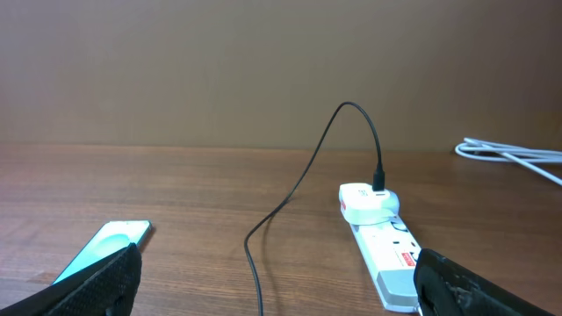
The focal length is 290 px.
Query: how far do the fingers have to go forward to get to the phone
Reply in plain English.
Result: Approx. 22.8 cm.
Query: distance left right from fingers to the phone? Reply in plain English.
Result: Best guess: 21.6 cm left.
